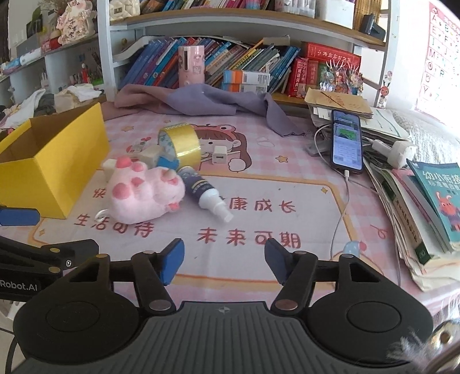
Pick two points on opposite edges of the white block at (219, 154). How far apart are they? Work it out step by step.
Actual span ≈ 3.6 cm
Opposite edges: (219, 145), (219, 164)
Apparent span = 164 − 145 = 19 px
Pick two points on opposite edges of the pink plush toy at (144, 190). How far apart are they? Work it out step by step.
Actual span ≈ 7.4 cm
Opposite edges: (135, 223), (152, 168)
Apparent span = √((152 − 135)² + (223 − 168)²) = 58 px
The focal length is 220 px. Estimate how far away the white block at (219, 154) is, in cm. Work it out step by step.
Distance from the camera = focal length × actual span ÷ apparent span = 220 × 3.6 ÷ 19 = 41.7 cm
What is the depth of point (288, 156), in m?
0.432
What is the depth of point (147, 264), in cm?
8.0
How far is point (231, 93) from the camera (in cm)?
57.5
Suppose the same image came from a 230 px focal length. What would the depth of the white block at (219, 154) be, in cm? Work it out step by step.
Distance from the camera = focal length × actual span ÷ apparent span = 230 × 3.6 ÷ 19 = 43.6 cm
